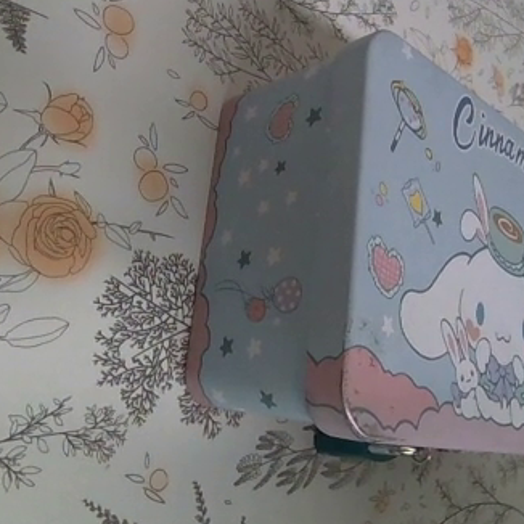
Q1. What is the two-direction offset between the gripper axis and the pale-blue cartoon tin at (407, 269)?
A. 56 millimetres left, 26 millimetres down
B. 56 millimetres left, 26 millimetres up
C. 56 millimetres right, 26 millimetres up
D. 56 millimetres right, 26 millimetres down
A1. D

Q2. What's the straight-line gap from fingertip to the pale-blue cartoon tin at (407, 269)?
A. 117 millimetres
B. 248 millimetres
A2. A

